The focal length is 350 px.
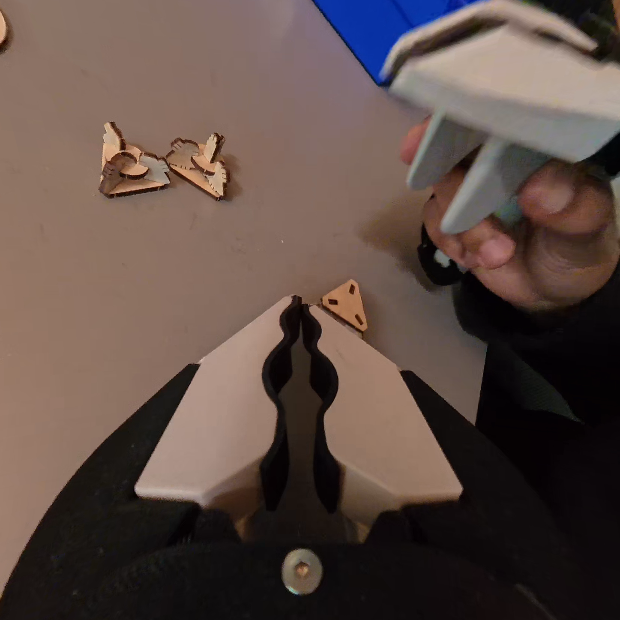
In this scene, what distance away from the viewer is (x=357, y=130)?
0.962 feet

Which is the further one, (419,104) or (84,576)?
(419,104)

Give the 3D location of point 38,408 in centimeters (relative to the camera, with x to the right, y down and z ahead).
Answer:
(-9.1, 3.4, 11.2)

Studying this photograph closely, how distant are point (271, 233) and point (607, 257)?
0.168 meters

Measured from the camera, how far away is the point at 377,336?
0.207 metres

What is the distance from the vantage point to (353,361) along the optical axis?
0.319ft

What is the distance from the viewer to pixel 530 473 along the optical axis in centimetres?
21.0

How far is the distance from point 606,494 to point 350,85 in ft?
1.139

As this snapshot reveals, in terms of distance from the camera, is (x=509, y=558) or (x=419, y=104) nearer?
(x=509, y=558)

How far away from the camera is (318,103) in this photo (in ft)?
0.916

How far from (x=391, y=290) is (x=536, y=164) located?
11.7 cm

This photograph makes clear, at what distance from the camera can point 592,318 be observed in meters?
0.205

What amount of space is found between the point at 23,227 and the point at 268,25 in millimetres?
256

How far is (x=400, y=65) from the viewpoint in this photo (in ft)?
0.280

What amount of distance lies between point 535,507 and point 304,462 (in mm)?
105

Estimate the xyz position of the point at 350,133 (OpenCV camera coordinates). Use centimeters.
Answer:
(3.2, -13.8, 28.5)

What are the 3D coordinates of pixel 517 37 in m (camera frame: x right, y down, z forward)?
(0.049, -0.063, 0.087)

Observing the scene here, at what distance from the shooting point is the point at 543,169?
125 mm

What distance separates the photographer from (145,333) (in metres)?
0.140

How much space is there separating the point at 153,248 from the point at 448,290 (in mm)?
206
